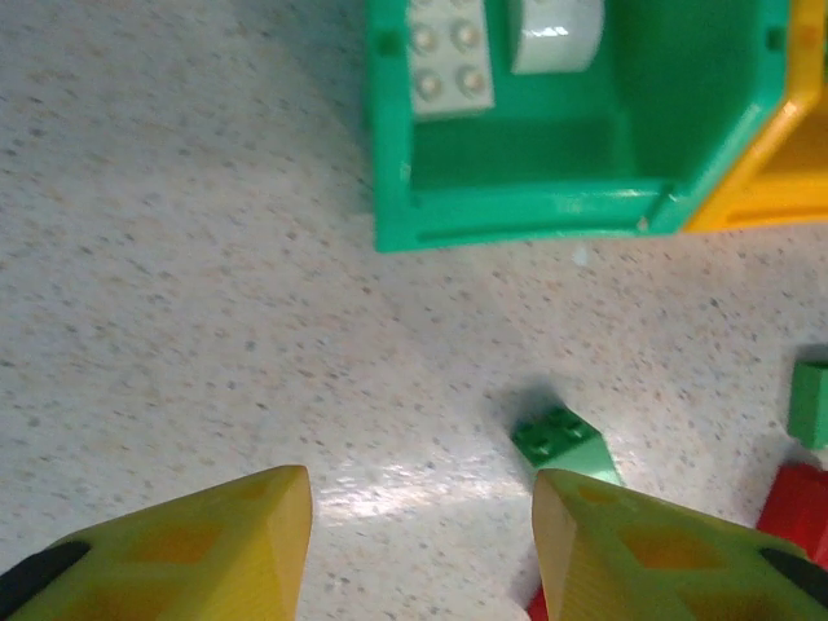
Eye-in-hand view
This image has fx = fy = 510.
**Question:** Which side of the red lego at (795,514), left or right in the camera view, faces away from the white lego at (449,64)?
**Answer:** Right

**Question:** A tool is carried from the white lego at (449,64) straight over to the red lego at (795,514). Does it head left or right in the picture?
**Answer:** Right

